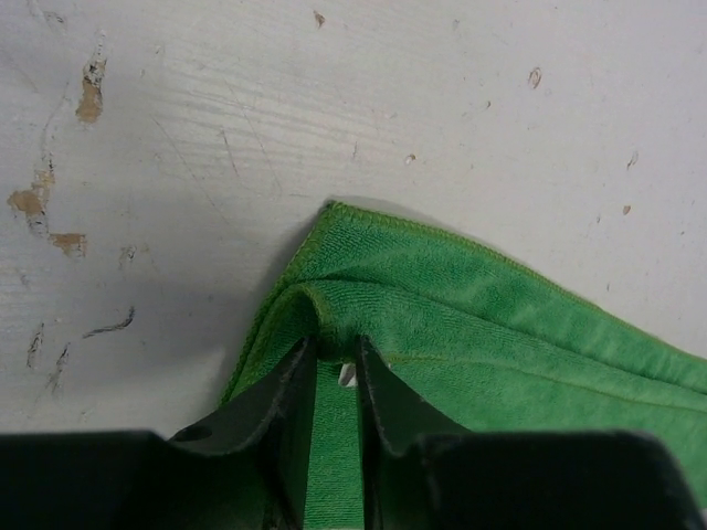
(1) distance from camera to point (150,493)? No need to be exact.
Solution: 0.03 metres
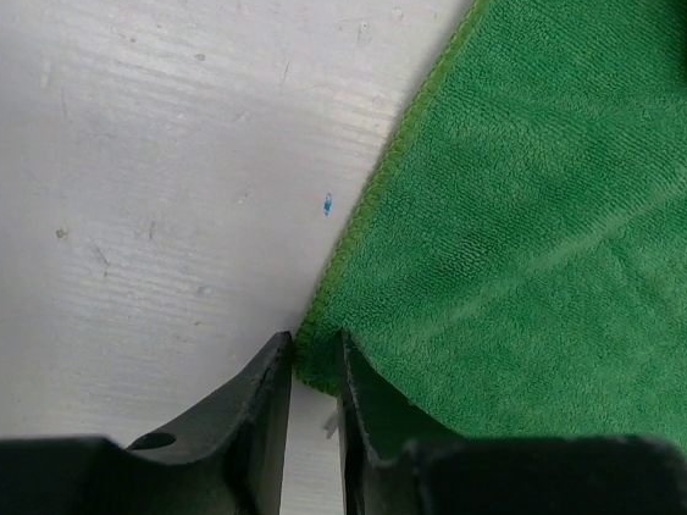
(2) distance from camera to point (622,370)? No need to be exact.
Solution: 0.17 metres
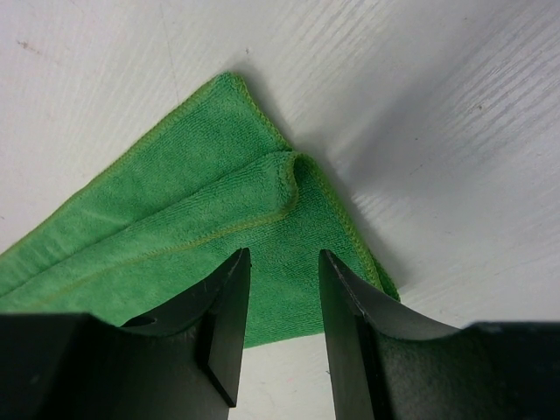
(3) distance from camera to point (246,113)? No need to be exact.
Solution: 0.16 metres
